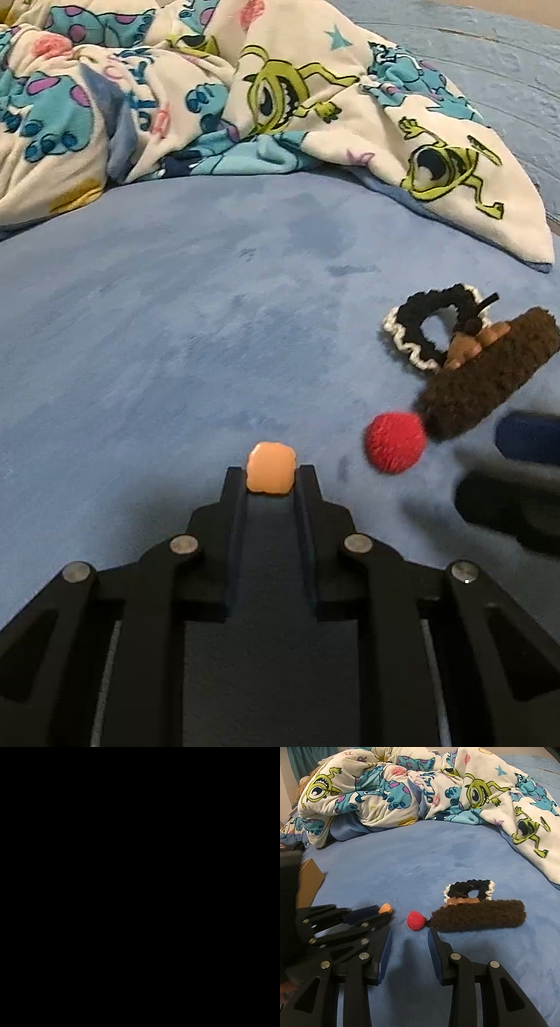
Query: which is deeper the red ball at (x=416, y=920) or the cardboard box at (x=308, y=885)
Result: the cardboard box
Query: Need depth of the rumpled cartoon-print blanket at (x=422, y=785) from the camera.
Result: ~0.397 metres
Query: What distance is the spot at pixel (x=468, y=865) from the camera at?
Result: ~0.235 metres
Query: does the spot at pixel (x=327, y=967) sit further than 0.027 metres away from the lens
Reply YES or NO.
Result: YES
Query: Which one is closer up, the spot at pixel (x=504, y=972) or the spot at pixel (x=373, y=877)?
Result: the spot at pixel (x=504, y=972)
